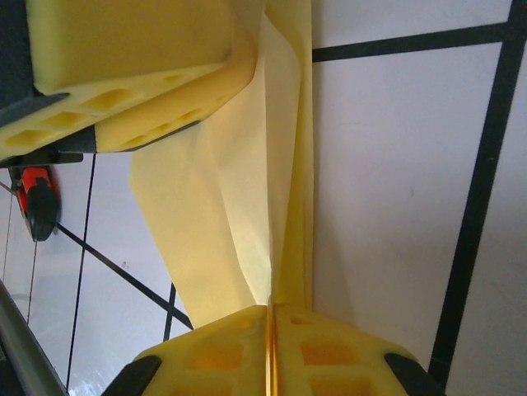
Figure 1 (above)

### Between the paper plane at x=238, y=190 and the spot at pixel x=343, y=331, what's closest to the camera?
the spot at pixel x=343, y=331

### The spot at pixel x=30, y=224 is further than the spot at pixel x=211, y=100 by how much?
12.4 centimetres, approximately.

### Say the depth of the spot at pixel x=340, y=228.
Roughly 8.8 centimetres.

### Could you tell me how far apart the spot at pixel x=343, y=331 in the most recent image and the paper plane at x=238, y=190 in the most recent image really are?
~5.4 centimetres

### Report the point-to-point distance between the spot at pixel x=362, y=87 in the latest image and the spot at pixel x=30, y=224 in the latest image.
23.9 centimetres or so.

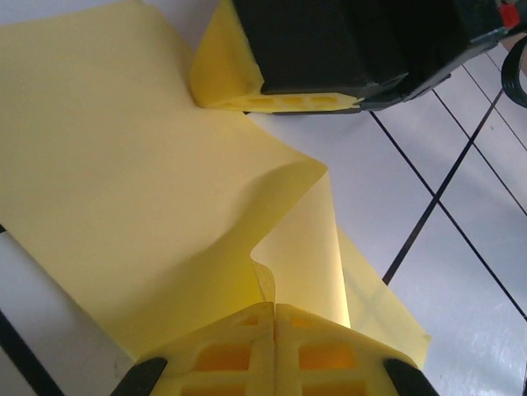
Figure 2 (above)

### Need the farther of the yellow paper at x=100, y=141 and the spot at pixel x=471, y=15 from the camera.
The yellow paper at x=100, y=141 is further away.

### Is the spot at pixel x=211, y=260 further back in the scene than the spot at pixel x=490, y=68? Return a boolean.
false

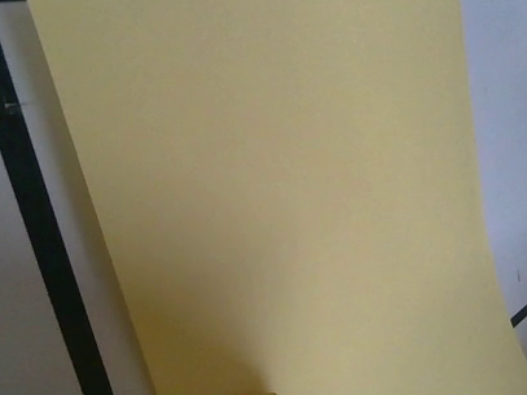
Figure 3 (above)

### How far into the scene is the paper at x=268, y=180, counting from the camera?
Around 8.9 centimetres.

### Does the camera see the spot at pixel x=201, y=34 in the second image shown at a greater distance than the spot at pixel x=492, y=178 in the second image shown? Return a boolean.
false

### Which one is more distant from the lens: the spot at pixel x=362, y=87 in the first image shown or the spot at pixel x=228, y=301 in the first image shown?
My answer is the spot at pixel x=228, y=301 in the first image shown.

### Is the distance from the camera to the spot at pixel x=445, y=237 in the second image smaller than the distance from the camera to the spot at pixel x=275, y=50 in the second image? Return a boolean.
false

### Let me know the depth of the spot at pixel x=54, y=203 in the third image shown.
The spot at pixel x=54, y=203 in the third image shown sits about 6.7 centimetres away.

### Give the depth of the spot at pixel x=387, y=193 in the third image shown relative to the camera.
The depth is 11.0 centimetres.

